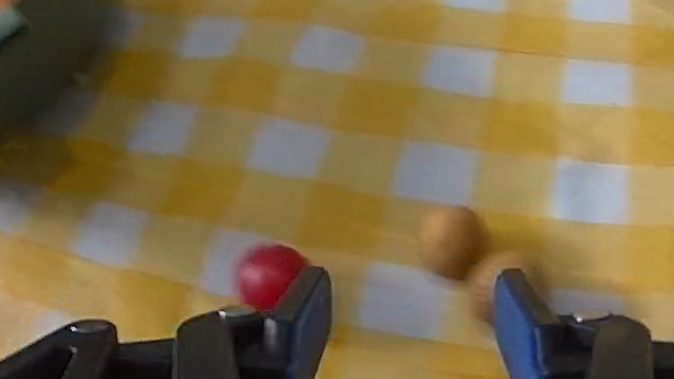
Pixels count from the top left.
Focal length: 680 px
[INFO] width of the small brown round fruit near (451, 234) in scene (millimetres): 25
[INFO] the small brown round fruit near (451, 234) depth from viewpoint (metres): 0.23
